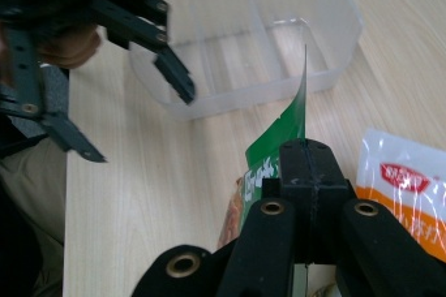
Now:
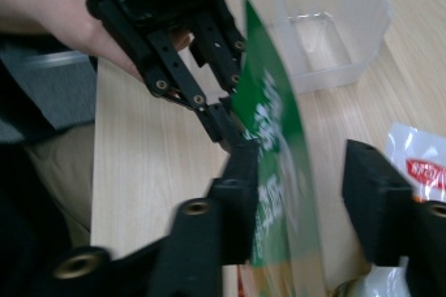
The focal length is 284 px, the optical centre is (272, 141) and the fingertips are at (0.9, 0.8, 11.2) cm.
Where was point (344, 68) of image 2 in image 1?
[320, 74]
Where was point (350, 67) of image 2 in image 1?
[325, 73]
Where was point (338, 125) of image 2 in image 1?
[315, 131]
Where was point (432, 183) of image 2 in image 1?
[404, 185]
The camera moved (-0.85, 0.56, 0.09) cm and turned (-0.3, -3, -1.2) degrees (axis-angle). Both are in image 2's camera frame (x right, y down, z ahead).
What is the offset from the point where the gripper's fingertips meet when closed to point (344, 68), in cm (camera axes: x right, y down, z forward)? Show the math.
In image 1: (320, 74)
Lens distortion: small
With the camera's turn undone = (320, 74) rotated by (0.3, 3, 1.2) degrees = (337, 73)
Disparity in x = 337 - 344 = -7 px, too small to triangulate
Depth by eye ≈ 31.4 cm
Right of the camera = (x - centre x) * depth / focal length = (344 - 272) * 31.4 / 284 = 8.0 cm
Down from the camera = (y - centre y) * depth / focal length = (68 - 141) * 31.4 / 284 = -8.1 cm
From the fingertips = (right, down, depth) - fingertips = (8.0, -8.1, 31.4) - (0.9, 0.8, 11.2) = (7.1, -8.9, 20.2) cm
If I closed now, would that point be between the fingertips? no
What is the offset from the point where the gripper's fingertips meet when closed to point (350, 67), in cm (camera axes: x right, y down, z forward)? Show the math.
In image 1: (325, 73)
Lens distortion: small
With the camera's turn undone = (325, 73) rotated by (0.3, 3, 1.2) degrees = (342, 72)
Disparity in x = 342 - 350 = -8 px, too small to triangulate
Depth by eye ≈ 31.3 cm
Right of the camera = (x - centre x) * depth / focal length = (350 - 272) * 31.3 / 284 = 8.6 cm
Down from the camera = (y - centre y) * depth / focal length = (67 - 141) * 31.3 / 284 = -8.2 cm
From the fingertips = (right, down, depth) - fingertips = (8.6, -8.2, 31.3) - (0.9, 0.8, 11.2) = (7.7, -9.0, 20.1) cm
If I closed now, would that point be between the fingertips? no
